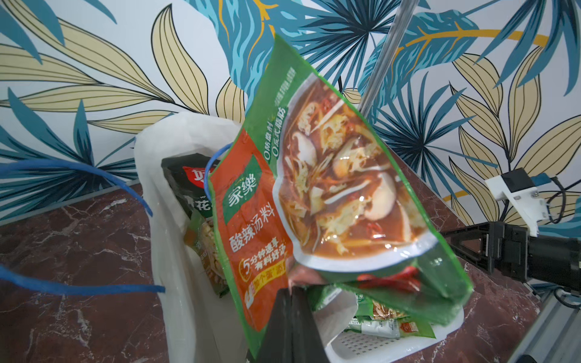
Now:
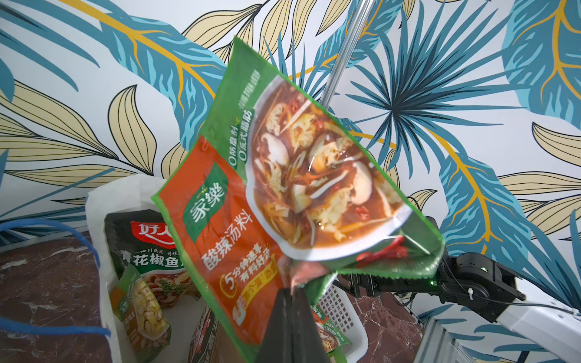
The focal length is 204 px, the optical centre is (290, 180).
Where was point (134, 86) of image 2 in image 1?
[169, 7]
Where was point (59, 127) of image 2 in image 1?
[114, 71]
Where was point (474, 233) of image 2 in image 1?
out of view
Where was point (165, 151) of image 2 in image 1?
[217, 90]
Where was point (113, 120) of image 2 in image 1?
[159, 55]
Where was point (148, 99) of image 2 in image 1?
[187, 23]
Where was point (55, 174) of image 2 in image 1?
[126, 122]
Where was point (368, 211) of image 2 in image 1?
moved
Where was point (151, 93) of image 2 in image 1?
[189, 13]
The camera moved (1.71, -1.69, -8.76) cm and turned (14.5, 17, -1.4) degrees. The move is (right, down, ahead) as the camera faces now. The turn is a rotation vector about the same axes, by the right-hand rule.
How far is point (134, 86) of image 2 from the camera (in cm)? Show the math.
In image 1: (169, 7)
Lens distortion: small, but non-square pixels can throw off triangulation
Depth ≈ 42.9 cm
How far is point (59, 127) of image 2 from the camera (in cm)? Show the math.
In image 1: (114, 71)
Lens distortion: small, but non-square pixels can throw off triangulation
Depth ≈ 39.1 cm
